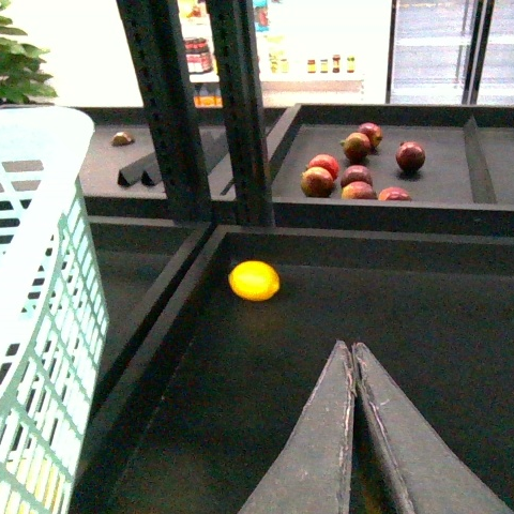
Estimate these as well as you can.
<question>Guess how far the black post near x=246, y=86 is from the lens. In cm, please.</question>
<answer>about 73.7 centimeters</answer>
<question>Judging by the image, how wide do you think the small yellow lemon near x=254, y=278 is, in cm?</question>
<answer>about 8.9 centimeters</answer>
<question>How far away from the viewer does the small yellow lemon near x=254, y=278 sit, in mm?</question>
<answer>about 764 millimeters</answer>
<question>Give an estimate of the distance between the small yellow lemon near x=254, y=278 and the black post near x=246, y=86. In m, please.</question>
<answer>about 0.337 meters</answer>
